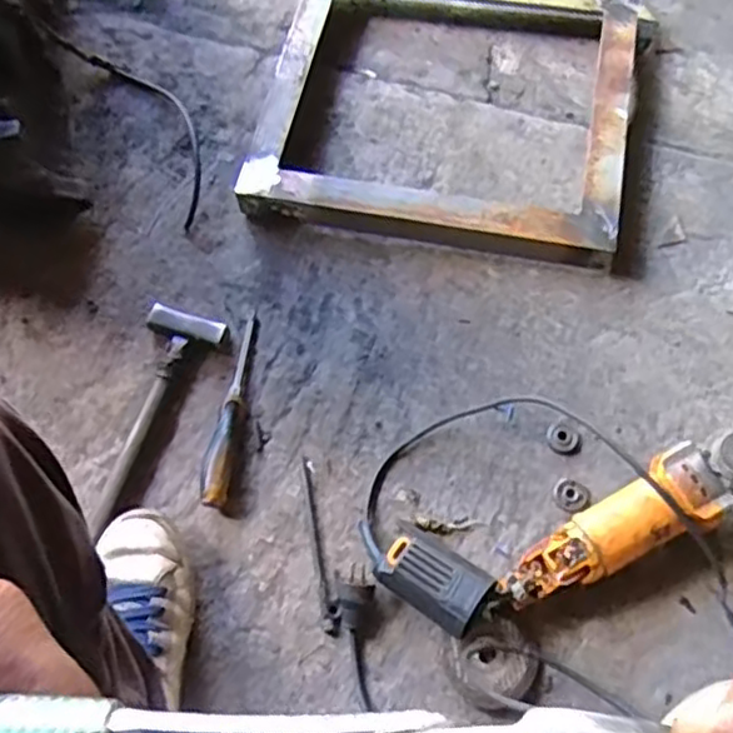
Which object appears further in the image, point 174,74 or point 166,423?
point 174,74

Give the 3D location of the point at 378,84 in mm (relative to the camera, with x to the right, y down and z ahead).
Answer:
(14, -337, 932)

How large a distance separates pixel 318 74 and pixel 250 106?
9.1 cm

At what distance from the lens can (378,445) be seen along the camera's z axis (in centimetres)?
75.5

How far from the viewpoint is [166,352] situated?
785 millimetres

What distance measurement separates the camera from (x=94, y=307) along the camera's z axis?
0.822 metres

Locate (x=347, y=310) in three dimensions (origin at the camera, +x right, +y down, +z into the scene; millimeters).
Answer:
(-20, -58, 812)

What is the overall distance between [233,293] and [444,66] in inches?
15.52

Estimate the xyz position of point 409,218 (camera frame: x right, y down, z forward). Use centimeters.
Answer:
(4.5, -15.4, 81.1)

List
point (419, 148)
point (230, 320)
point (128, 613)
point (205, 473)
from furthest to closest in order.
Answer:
point (419, 148) → point (230, 320) → point (205, 473) → point (128, 613)

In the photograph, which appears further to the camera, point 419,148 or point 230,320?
point 419,148

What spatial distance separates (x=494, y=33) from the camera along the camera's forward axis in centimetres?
97.3

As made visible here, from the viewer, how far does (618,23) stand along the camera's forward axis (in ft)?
2.997

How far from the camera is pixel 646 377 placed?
0.773 m

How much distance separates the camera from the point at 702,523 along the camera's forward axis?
25.74 inches

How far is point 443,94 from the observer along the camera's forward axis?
3.029 ft

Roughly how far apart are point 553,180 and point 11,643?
2.617 ft

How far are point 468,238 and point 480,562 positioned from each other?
32.9cm

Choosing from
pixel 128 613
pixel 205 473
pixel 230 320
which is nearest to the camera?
pixel 128 613

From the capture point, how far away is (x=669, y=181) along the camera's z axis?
0.861 m

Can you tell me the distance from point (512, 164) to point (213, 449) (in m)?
0.457

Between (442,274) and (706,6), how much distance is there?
1.681 ft
